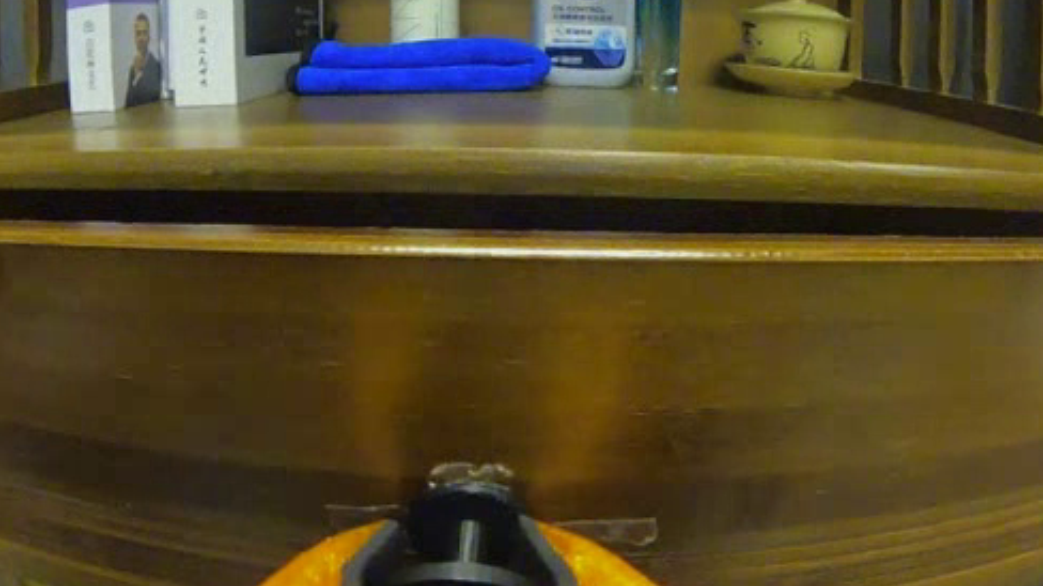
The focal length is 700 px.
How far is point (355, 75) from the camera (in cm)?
34.6
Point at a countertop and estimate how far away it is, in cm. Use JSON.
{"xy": [501, 146], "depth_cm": 18.9}
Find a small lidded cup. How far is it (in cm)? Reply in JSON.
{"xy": [796, 35], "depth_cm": 37.4}
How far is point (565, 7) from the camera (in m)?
0.379
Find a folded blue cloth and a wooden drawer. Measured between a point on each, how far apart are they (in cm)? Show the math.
Folded blue cloth: at (419, 67), depth: about 35.8 cm
Wooden drawer: at (501, 377), depth: about 13.7 cm
Difference across the image: about 14.6 cm
Depth difference = 35.8 - 13.7 = 22.1 cm
Distance = sqrt(difference across the image^2 + depth difference^2) = sqrt(14.6^2 + 22.1^2) = 26.5 cm
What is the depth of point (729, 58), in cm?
48.4
